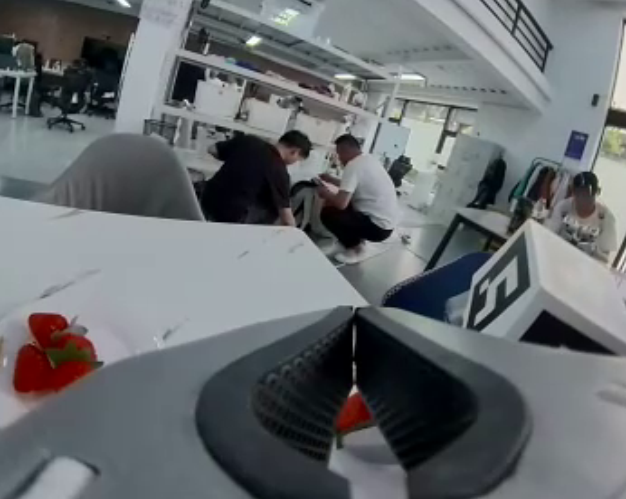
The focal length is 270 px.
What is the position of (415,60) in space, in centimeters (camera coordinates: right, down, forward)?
(164.1, -306.8, 355.2)

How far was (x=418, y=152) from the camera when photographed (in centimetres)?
582.7

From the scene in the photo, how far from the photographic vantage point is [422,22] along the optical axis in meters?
2.486

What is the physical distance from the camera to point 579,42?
2393 millimetres

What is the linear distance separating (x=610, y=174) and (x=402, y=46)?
161.28 inches

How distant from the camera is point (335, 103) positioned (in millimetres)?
2171

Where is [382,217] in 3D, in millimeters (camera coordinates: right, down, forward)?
(513, -225, 1980)

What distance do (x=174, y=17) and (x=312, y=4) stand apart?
105.7 centimetres

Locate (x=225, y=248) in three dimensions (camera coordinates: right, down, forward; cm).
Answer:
(-13.6, 0.1, 43.2)

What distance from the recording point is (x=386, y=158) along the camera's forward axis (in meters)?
6.209

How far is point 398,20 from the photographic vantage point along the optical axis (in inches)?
104.20

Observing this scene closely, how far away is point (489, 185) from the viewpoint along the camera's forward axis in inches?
159.98

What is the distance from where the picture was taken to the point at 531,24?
2.476m

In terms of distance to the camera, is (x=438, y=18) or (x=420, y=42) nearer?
(x=438, y=18)

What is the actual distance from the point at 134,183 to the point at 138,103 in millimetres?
1423

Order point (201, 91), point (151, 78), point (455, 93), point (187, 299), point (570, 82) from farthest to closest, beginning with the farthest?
point (455, 93) → point (570, 82) → point (201, 91) → point (151, 78) → point (187, 299)

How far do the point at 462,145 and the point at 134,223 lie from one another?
546.3 centimetres

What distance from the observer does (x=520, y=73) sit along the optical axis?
2632 mm

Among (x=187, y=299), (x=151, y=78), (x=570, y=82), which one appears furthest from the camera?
(x=570, y=82)

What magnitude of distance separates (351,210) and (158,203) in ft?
4.881

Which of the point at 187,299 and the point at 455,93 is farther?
the point at 455,93

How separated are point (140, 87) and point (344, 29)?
11.670 feet

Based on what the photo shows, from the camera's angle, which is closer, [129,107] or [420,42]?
[129,107]
